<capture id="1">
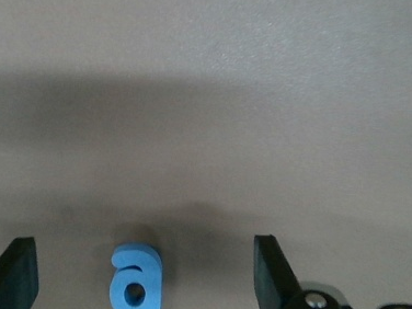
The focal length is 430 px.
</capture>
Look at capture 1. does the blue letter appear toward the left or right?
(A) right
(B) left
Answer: B
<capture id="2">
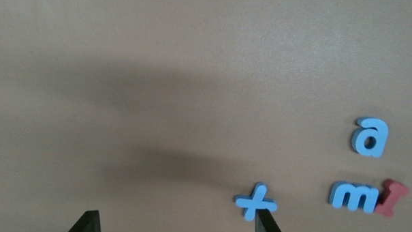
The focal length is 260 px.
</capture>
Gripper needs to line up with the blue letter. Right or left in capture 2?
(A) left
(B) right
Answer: B
